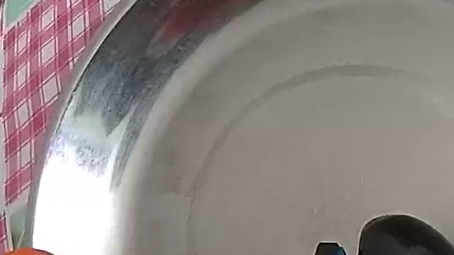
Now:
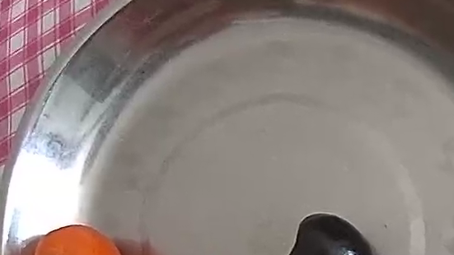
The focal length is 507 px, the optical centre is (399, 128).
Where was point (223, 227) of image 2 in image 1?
[276, 226]
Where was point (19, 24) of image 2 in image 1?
[49, 33]
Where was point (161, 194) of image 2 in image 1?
[205, 194]
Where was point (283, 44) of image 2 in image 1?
[329, 10]
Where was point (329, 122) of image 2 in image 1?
[391, 92]
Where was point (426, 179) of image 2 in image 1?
out of view
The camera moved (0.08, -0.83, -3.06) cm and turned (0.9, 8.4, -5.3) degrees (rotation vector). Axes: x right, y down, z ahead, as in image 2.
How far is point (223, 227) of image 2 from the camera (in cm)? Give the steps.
In image 1: (276, 226)
Lens distortion: too large to triangulate
Estimated depth ≈ 18.6 cm
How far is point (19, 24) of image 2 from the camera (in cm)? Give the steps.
In image 1: (49, 33)
Lens distortion: too large to triangulate
Estimated depth ≈ 23.7 cm
